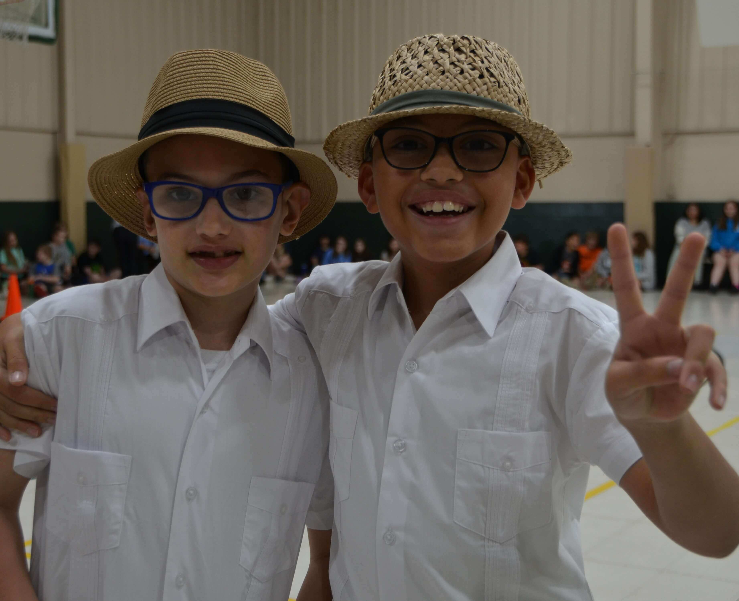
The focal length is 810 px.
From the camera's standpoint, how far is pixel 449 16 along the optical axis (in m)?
17.0

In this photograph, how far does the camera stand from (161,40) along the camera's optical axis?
1705cm

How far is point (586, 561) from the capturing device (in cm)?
386

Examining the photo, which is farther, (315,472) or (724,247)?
(724,247)

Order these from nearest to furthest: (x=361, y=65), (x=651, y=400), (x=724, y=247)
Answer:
(x=651, y=400), (x=724, y=247), (x=361, y=65)

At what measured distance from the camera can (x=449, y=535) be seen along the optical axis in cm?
161

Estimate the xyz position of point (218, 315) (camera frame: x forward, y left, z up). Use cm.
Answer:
(196, 36, -4)

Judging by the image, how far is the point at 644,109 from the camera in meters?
15.2

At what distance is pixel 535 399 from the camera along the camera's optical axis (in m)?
1.60

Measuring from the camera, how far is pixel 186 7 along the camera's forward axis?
17578mm

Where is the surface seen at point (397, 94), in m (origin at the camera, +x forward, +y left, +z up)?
(1.81, -0.06, 0.46)

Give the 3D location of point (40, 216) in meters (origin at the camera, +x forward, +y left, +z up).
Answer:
(15.06, 6.09, 1.55)

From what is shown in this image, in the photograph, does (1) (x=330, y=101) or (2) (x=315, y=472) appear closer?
(2) (x=315, y=472)

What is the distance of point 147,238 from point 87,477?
0.64 meters

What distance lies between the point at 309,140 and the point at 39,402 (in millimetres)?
17244

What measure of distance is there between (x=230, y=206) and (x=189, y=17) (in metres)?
17.2

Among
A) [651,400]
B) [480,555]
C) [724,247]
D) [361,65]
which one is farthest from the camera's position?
[361,65]

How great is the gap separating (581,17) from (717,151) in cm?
367

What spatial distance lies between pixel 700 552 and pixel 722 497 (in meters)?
0.11

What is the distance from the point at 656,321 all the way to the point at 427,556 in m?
0.67

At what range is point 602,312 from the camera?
1.62 m

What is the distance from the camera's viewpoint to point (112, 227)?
52.6ft
